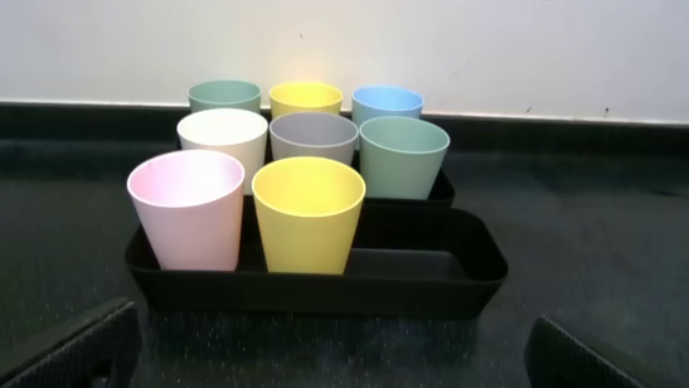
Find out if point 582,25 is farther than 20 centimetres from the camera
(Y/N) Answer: Y
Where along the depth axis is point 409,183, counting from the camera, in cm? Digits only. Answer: 34.3
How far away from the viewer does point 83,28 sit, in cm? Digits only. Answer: 41.5
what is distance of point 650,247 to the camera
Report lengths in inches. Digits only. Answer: 15.7
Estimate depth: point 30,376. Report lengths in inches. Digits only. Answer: 2.3
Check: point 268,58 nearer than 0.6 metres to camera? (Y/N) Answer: Y
